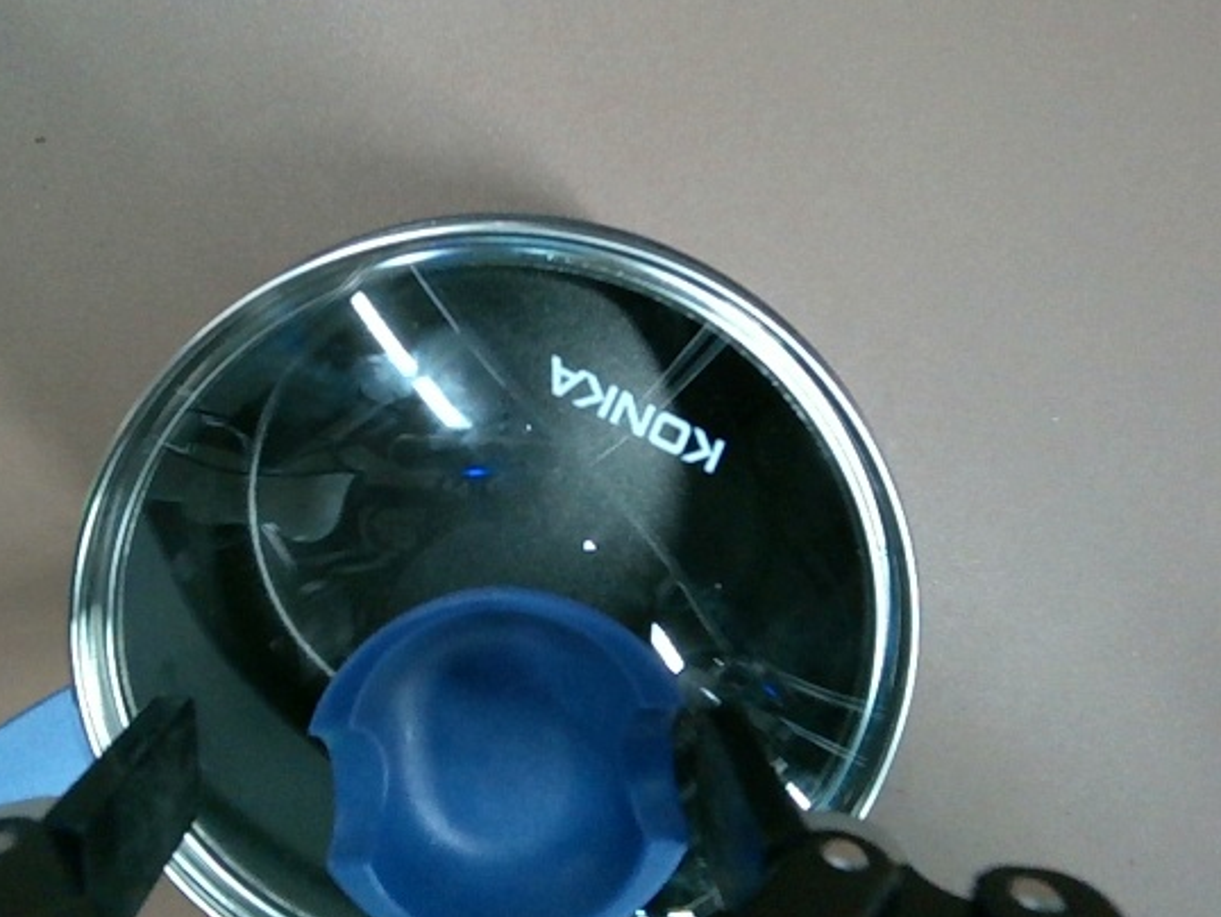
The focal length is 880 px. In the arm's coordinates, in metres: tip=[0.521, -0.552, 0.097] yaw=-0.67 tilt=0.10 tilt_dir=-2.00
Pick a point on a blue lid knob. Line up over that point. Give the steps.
Blue lid knob: pixel (498, 759)
Spot straight below the gripper: (448, 760)
Offset right in the image ≈ 0.009 m
Offset up in the image ≈ 0.008 m
Image right, in the arm's axes = (cos(yaw), sin(yaw)) = (cos(-0.67), sin(-0.67)) = (0.784, -0.621)
Image up, in the arm's axes = (-sin(yaw), cos(yaw)) = (0.621, 0.784)
Move = offset right · image right + offset up · image up = 0.009 · (0.784, -0.621) + 0.008 · (0.621, 0.784) = (0.012, 0.001) m
Target = tip + move = (0.521, -0.552) + (0.012, 0.001) = (0.533, -0.551) m
Distance to move = √(0.012² + 0.001²) = 0.012 m
Lined up already (within 0.02 m)? 0.012 < 0.02, so yes
